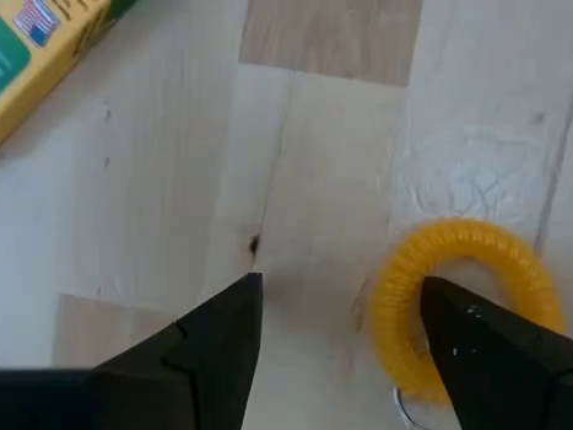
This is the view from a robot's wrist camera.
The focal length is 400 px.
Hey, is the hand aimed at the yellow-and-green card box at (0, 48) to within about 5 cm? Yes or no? No.
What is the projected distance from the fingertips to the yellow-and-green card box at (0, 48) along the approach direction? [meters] Approximately 0.011 m.
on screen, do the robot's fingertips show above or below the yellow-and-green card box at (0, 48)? Below.
